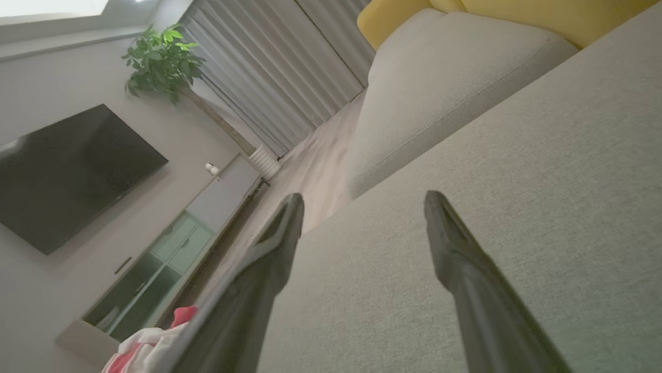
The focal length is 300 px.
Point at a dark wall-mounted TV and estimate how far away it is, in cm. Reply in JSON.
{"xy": [55, 178], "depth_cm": 199.8}
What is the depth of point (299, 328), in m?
0.33
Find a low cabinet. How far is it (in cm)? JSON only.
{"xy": [177, 252], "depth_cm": 217.4}
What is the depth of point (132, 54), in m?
2.98
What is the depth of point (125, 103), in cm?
285.5
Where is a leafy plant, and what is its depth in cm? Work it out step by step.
Position in the image: (162, 58)
Edges: (132, 95), (185, 40)
Apparent span = √((185 - 132)² + (95 - 40)²) = 76 px
Actual span ≈ 81.7 cm
Depth = focal length · actual span / apparent span = 300 · 81.7 / 76 = 322.5 cm
